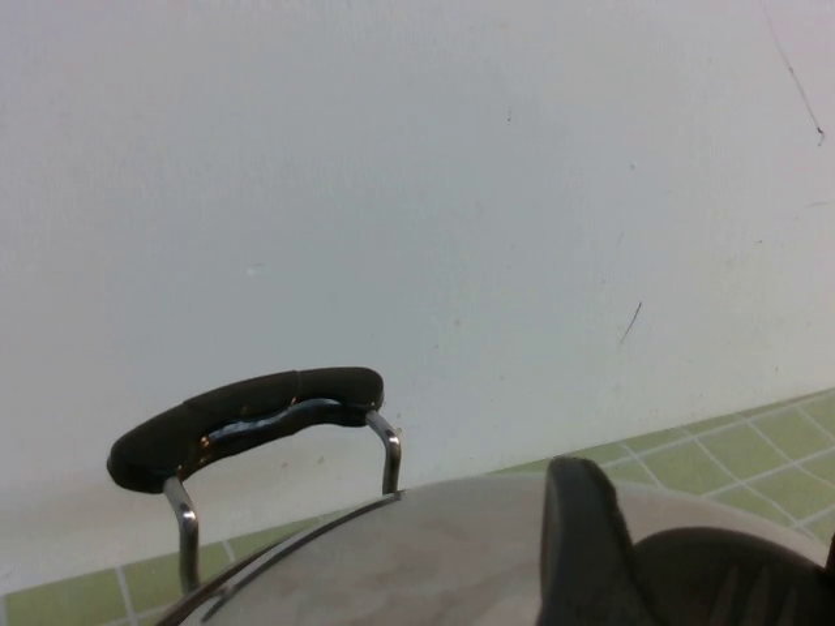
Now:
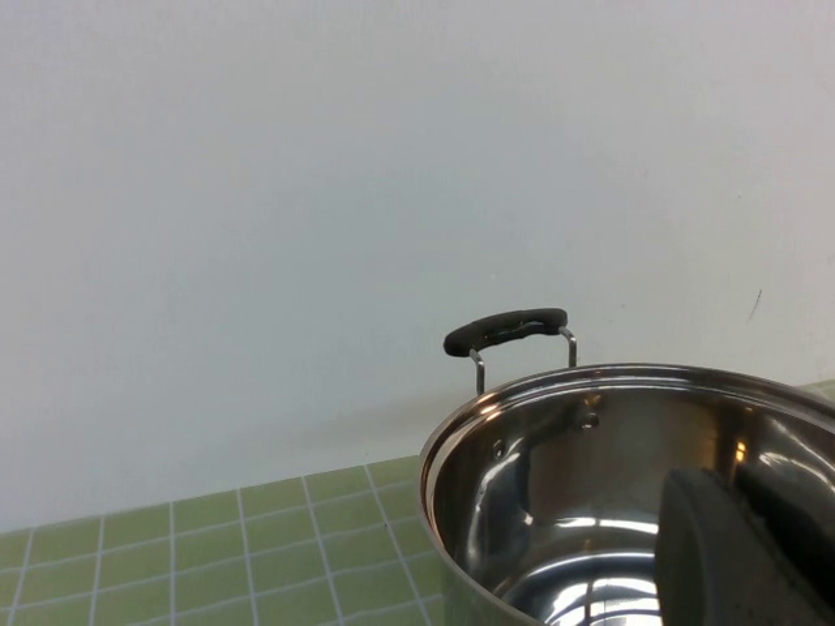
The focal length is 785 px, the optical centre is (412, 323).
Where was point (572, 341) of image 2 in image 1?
[391, 444]
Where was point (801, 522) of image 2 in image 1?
on the gripper
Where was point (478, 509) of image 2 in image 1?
out of view
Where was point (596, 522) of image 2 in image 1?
out of view
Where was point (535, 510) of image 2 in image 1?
out of view
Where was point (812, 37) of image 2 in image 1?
out of view
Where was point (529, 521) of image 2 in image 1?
out of view
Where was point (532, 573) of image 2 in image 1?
out of view
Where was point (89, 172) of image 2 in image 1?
out of view
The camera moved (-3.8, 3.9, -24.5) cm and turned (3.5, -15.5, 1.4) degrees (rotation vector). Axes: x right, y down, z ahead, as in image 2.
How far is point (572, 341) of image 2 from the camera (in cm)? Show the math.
Same point in image 1: (391, 444)
Lens distortion: small
Corrected for the turn = (391, 444) rotated by (-3.5, 15.5, -1.4) degrees = (612, 496)
Disparity in y = 496 − 341 = 155 px
Pixels from centre = 496 − 323 = 173 px
Depth = (focal length × move down − pixels from centre × move ahead) / disparity = (785 × 3.9 − 173 × (-24.5)) / 155 = (3061.5 − (-4238.5)) / 155 = 7300 / 155 = 47.1 cm
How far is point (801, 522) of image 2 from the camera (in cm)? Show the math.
Same point in image 1: it moves with the camera, so can't triangulate
Estimated depth ≈ 9.3 cm
